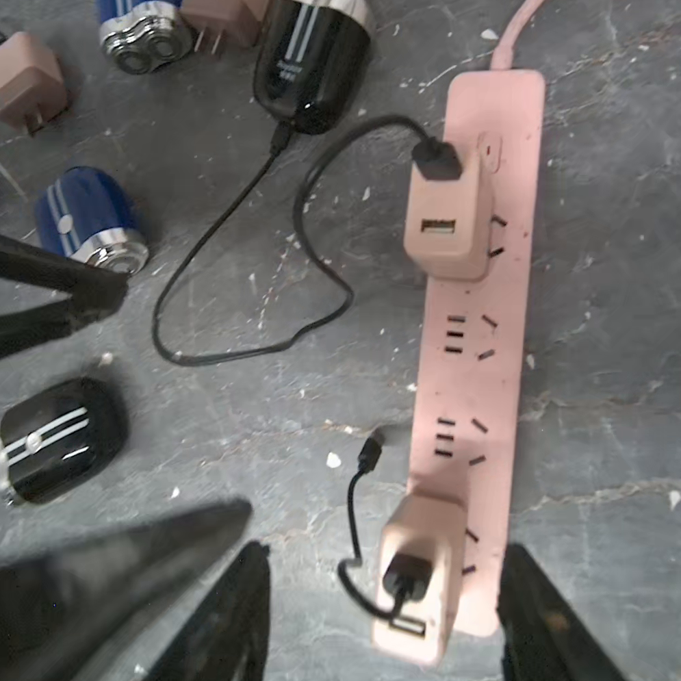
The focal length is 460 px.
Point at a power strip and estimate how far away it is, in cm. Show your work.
Pixel: (470, 358)
Opposite edges: (421, 345), (522, 354)
Size in the image = sqrt((522 - 421)^2 + (354 - 345)^2) = 101 px
Physical size ≈ 4.4 cm
Distance = focal length * physical size / size in the image = 460 * 4.4 / 101 = 20.0 cm
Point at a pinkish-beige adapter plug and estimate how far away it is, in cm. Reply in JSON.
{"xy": [23, 73], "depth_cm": 29.4}
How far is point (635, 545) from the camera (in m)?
0.204
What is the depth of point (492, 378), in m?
0.198
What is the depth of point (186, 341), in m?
0.272
